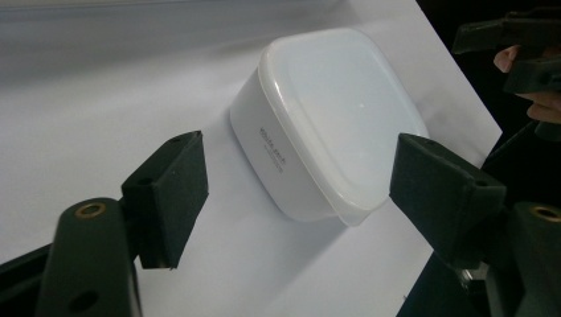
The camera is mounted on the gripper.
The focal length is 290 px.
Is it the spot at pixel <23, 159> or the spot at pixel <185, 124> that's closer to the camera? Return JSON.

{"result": "spot at pixel <23, 159>"}

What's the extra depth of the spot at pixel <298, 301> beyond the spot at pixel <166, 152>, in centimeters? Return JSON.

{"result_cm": 9.5}

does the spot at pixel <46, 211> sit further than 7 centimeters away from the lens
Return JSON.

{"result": true}

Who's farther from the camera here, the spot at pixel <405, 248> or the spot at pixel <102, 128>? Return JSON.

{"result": "spot at pixel <405, 248>"}

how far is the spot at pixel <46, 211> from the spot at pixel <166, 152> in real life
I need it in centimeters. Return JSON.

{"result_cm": 8.8}

